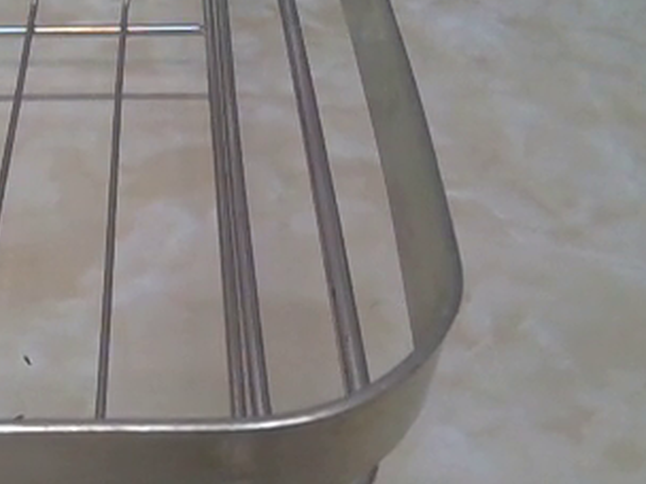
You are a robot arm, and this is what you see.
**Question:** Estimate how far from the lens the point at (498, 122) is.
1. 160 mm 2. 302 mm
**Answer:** 2

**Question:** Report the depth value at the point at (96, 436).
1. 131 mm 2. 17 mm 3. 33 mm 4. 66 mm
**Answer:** 4

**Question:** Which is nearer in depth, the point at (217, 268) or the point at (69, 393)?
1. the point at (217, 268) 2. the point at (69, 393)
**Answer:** 2

